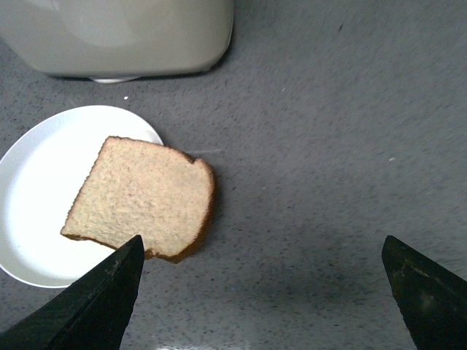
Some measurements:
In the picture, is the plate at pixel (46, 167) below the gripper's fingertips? No.
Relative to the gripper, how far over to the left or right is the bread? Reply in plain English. Estimate: 0.089 m to the left.
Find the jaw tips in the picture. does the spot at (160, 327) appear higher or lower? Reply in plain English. The spot at (160, 327) is lower in the picture.
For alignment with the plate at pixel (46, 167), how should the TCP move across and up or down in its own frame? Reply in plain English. It's 0.210 m to the left and 0.075 m down in the gripper's frame.
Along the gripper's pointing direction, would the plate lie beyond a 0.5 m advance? No.
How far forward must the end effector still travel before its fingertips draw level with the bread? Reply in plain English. 0.147 m.
